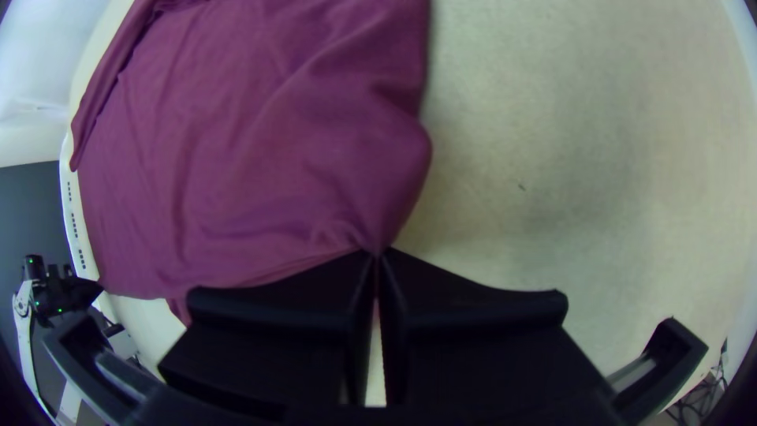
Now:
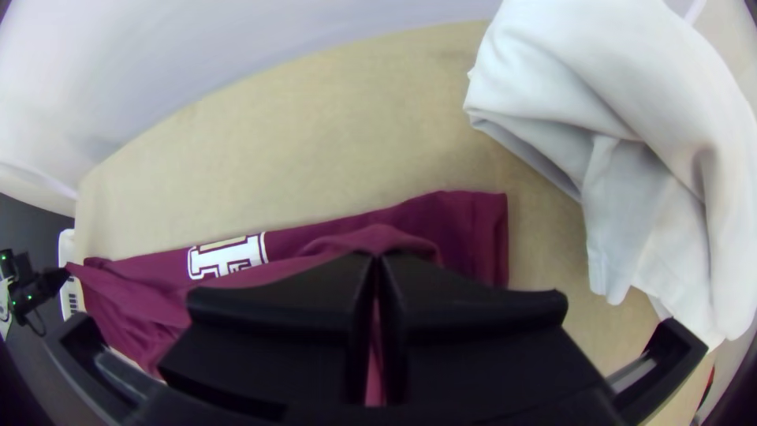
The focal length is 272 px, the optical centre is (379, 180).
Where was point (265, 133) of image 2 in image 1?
out of view
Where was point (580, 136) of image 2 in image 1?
out of view
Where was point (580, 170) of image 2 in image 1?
out of view
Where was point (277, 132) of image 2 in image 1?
out of view
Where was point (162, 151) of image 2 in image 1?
out of view
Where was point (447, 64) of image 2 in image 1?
out of view
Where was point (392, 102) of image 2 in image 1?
out of view
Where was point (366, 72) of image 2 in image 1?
out of view
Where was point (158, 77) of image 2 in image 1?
out of view
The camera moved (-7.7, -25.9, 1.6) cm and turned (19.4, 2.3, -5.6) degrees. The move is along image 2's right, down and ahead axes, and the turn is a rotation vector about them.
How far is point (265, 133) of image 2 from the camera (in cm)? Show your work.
Match in image 1: out of view, so can't triangulate
Depth by eye ≈ 22.6 cm
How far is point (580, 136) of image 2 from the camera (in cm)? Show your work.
Match in image 1: out of view, so can't triangulate
Depth by eye ≈ 10.7 cm
